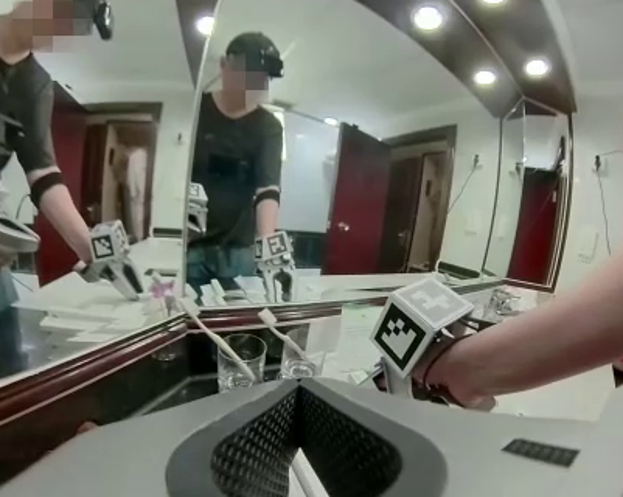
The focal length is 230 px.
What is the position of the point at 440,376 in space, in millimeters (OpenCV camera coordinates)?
(128, 123, 197)

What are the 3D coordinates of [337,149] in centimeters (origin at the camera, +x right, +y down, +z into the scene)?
(21.3, -77.8, 177.9)

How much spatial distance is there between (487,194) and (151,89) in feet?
8.51

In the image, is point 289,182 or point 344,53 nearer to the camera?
point 344,53

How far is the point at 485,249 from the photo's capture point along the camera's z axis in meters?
1.40

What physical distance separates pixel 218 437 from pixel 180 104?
1.96 meters

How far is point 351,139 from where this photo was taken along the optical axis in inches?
71.12

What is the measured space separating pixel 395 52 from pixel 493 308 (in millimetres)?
1451

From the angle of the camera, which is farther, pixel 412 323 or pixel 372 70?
pixel 372 70

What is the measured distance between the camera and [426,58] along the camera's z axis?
1.14 metres

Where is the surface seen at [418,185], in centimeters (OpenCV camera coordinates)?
(91.5, -54.0, 189.9)

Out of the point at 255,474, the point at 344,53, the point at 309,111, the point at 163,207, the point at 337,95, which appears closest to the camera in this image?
the point at 255,474

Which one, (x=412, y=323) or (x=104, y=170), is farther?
(x=104, y=170)

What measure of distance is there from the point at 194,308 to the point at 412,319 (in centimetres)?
28.4

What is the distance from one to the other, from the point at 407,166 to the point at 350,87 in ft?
2.75

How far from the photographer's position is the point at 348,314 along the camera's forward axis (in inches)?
17.49

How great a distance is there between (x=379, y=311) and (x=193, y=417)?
1.431 feet

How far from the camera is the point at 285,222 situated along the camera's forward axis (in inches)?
94.83

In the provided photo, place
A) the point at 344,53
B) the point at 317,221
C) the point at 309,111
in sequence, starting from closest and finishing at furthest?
the point at 344,53 → the point at 309,111 → the point at 317,221

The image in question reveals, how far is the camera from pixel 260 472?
0.07 metres

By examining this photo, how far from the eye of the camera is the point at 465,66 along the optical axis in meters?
0.89

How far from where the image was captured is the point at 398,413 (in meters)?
0.07

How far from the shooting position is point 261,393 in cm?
9.0
